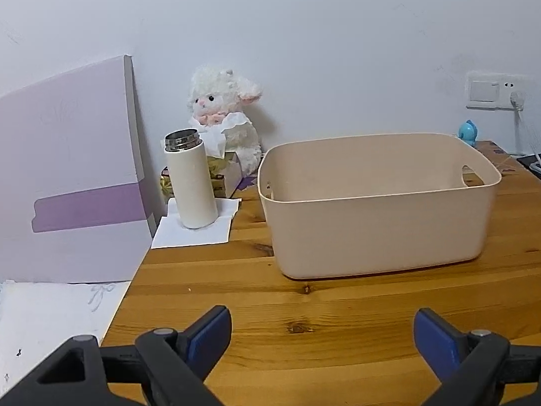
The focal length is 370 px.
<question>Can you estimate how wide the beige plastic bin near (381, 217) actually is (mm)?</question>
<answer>Around 267 millimetres</answer>
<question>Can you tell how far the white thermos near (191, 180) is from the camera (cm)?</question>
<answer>Around 54.5 centimetres</answer>
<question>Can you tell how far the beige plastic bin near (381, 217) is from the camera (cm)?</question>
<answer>Around 40.3 centimetres</answer>
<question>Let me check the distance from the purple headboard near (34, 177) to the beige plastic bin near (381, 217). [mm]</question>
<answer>Around 880 millimetres</answer>
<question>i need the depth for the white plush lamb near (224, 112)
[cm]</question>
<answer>Around 70.6 centimetres</answer>
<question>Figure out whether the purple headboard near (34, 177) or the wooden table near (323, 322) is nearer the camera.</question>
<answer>The wooden table</answer>
